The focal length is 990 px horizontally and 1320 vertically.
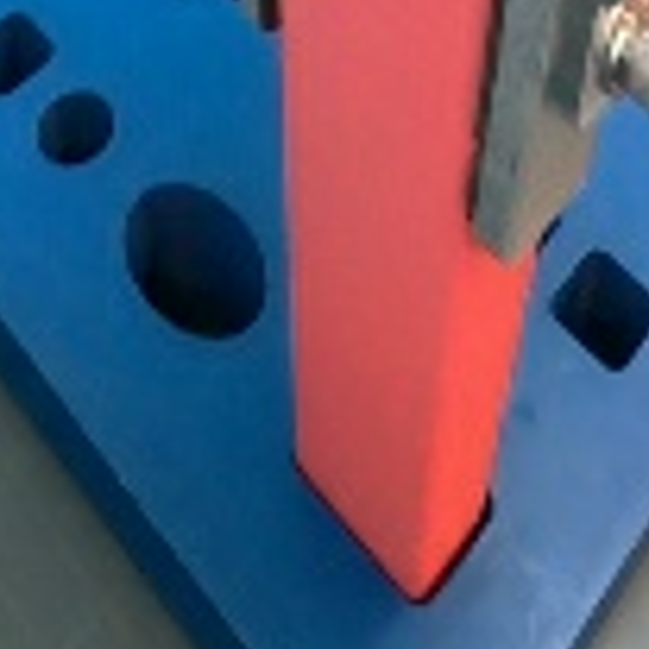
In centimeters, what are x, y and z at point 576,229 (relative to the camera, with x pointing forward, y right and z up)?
(26.4, 6.8, 1.9)

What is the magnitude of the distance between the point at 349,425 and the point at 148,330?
2.76 inches

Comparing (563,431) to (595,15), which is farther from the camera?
(563,431)

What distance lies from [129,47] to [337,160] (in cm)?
15.4

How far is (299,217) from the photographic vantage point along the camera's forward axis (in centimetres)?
17.4

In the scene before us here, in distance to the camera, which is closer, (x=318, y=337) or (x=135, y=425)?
(x=318, y=337)

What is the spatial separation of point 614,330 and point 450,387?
0.121 m

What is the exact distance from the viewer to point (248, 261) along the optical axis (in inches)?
10.72

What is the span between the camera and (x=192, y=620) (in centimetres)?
24.7

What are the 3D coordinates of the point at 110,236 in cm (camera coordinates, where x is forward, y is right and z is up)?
(26.3, -5.7, 1.8)

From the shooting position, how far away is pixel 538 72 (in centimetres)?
11.6

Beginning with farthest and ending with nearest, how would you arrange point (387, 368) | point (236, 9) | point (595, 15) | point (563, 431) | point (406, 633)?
point (236, 9)
point (563, 431)
point (406, 633)
point (387, 368)
point (595, 15)

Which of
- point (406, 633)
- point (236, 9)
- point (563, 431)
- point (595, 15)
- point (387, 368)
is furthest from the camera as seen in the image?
point (236, 9)

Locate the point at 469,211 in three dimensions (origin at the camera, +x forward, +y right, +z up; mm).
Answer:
(142, 21, 12)

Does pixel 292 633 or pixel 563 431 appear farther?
pixel 563 431

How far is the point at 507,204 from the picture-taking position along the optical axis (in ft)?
0.431

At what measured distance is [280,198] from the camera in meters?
0.270

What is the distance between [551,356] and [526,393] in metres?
0.011

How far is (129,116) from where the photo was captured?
0.920 feet

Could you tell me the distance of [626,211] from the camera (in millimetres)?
267

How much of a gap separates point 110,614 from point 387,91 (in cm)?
17.0

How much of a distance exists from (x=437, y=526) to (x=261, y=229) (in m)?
0.090

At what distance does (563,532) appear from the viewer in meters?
0.227
